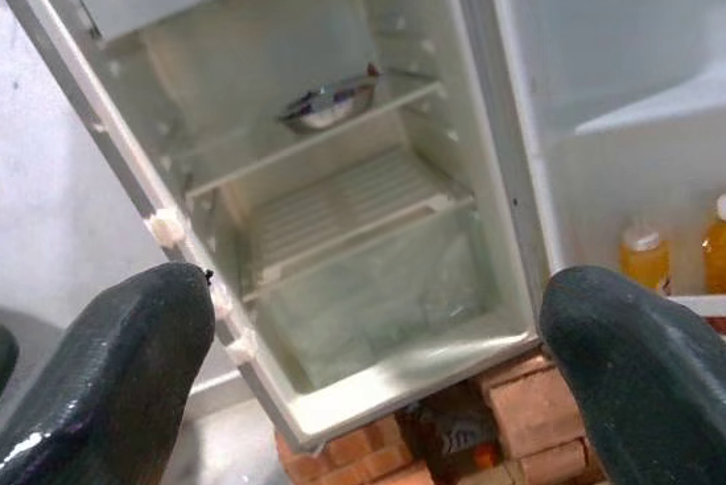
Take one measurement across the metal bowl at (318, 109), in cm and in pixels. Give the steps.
True size ≈ 13.0 cm
Opposite edges: (285, 124), (375, 86)
Size in pixels = √((375 - 285)² + (124 - 86)²) = 98 px
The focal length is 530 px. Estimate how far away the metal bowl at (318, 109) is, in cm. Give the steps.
Depth = focal length · true size / size in pixels = 530 · 13.0 / 98 = 70.3 cm
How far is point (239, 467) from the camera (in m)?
1.164
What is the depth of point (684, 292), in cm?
63.8
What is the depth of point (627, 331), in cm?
7.5
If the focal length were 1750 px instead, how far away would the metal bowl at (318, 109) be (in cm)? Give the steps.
Depth = focal length · true size / size in pixels = 1750 · 13.0 / 98 = 232.1 cm
